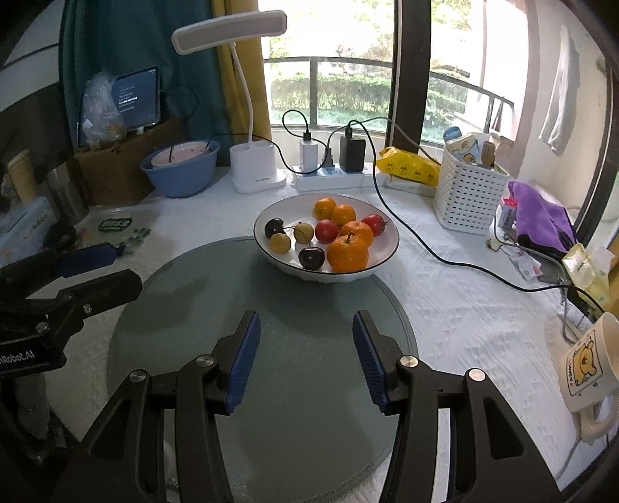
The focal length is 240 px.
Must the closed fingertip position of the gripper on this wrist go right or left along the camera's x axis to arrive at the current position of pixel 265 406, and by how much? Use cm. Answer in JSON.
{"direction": "left", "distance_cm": 3.3}

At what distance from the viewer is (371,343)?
0.289 ft

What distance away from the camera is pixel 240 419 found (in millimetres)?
147

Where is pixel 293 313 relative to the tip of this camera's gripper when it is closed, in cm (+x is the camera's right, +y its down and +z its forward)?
(-1.3, 2.2, 9.8)

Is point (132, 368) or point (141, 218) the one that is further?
point (141, 218)

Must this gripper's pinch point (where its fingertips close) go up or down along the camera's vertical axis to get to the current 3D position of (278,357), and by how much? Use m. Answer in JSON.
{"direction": "down", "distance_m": 0.053}

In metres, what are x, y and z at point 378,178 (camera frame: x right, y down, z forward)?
(0.142, -0.146, 0.439)

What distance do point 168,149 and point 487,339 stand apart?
619 millimetres

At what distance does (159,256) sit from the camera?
0.945 feet

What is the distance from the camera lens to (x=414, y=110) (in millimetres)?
409

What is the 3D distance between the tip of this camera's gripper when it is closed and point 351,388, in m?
0.09

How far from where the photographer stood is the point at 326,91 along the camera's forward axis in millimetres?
1581

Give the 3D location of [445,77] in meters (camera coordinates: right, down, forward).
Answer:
(1.117, -1.403, 1.269)

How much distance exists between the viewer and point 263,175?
45.0 cm

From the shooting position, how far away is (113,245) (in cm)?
30.1

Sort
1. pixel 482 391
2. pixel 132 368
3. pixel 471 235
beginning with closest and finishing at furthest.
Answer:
pixel 482 391, pixel 132 368, pixel 471 235

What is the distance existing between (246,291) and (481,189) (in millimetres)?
352

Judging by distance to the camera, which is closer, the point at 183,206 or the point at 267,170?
the point at 183,206

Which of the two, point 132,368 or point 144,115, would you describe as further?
point 144,115

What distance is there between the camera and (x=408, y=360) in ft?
0.24

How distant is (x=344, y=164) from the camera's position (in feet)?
1.41

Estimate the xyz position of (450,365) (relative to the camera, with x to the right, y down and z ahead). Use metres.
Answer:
(0.135, 0.105, 0.175)

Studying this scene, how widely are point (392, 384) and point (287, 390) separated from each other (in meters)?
0.13

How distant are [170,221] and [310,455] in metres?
0.38

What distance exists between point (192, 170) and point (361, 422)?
0.43 m

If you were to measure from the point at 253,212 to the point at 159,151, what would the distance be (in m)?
0.28

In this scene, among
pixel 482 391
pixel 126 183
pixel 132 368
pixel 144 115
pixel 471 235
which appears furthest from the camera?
pixel 144 115
